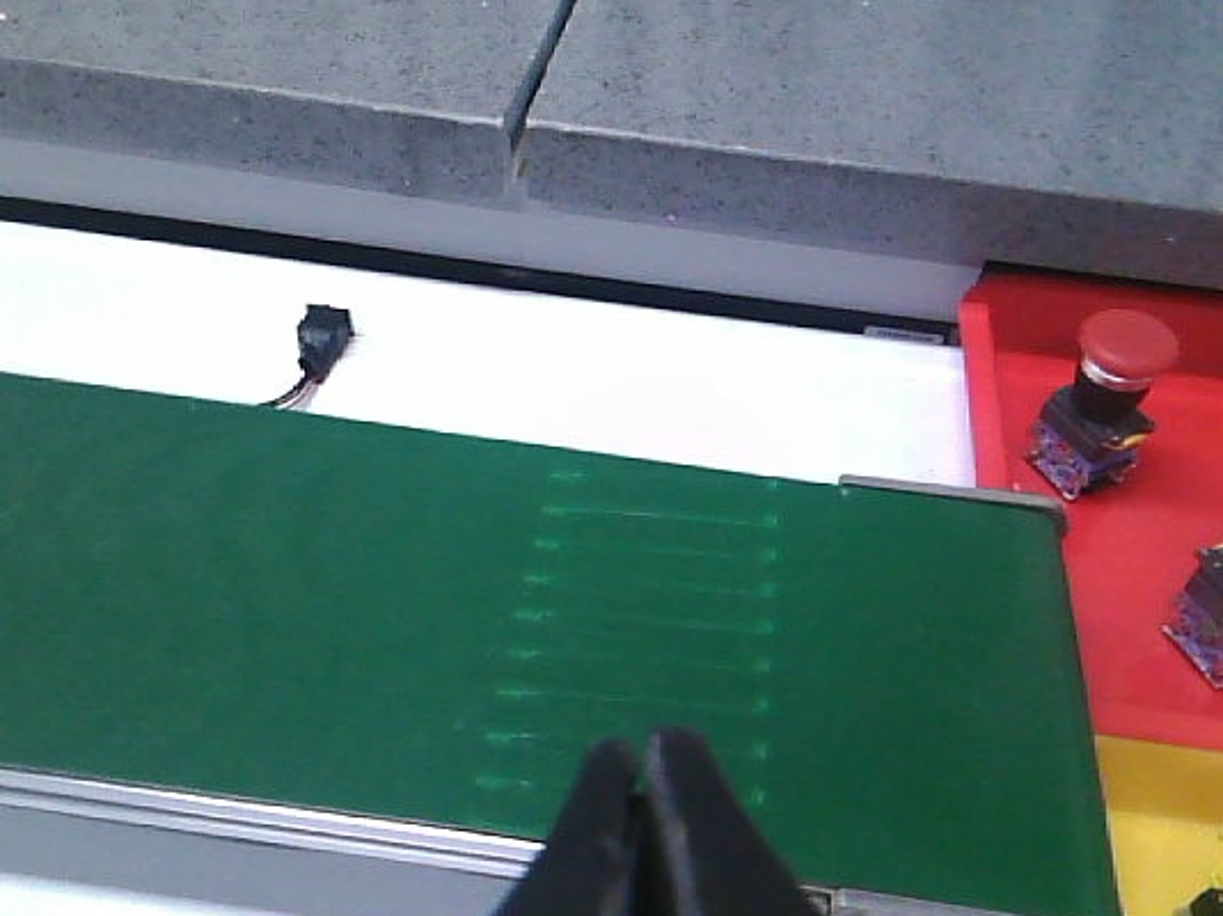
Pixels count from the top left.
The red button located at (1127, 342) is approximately 3.6 cm in width.
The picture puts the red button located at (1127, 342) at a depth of 44.2 cm.
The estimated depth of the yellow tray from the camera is 38.7 cm.
